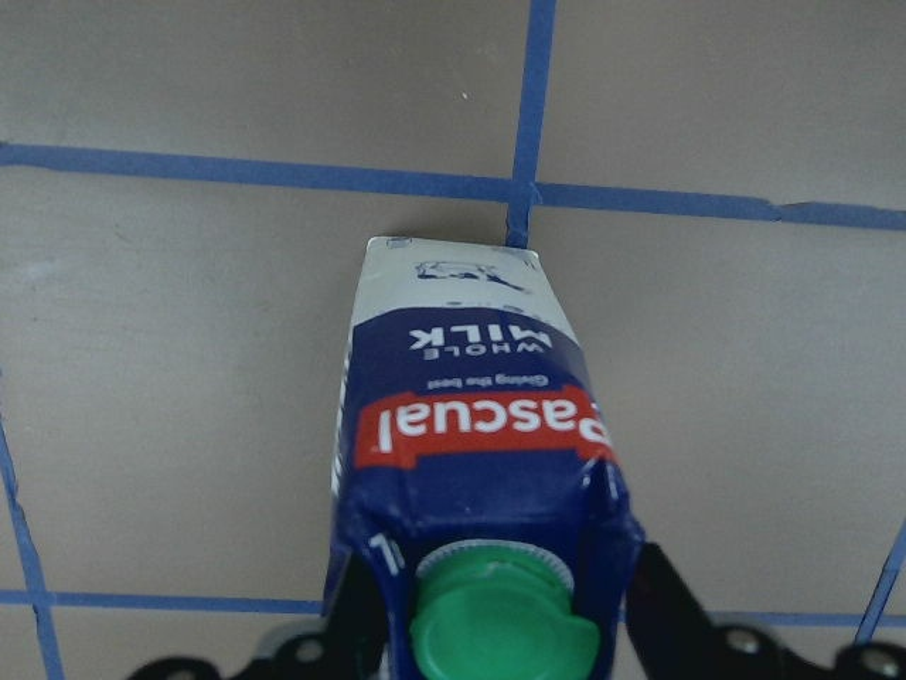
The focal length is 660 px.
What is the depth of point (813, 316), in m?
0.31
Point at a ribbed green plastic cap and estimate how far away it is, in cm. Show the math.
Pixel: (496, 619)
Edges: (416, 612), (569, 612)
Apparent size = 569 - 416 = 153 px
Physical size ≈ 2.9 cm
Depth = focal length × physical size / apparent size = 660 × 2.9 / 153 = 12.5 cm
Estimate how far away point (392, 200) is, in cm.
28.2
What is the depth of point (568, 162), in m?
0.28
